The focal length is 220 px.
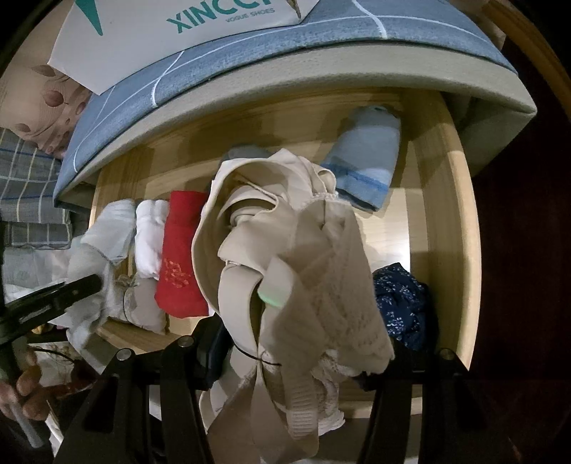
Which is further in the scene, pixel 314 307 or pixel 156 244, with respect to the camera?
pixel 156 244

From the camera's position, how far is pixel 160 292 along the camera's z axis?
7.61 inches

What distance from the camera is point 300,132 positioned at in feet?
0.728

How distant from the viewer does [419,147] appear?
170 mm

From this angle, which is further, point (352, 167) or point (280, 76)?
point (352, 167)

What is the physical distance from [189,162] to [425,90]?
284 mm

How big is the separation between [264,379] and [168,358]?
3.6cm

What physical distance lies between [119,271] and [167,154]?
0.194m

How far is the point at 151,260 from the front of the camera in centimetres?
20.3

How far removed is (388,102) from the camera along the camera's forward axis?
0.638ft

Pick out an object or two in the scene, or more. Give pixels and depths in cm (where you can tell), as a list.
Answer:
- white shoe box (171, 32)
- beige lace garment (303, 257)
- blue mattress (249, 60): 7.9 cm

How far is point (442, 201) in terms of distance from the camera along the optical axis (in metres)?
0.134

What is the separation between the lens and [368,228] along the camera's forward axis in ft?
0.627

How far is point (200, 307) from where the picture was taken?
196 millimetres

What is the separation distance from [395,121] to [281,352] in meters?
0.191

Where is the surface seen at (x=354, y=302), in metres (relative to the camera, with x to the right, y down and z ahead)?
(0.023, 0.020, 0.067)

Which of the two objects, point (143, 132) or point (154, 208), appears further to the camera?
point (154, 208)

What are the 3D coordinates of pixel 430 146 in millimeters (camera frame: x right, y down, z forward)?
(120, -79, 140)
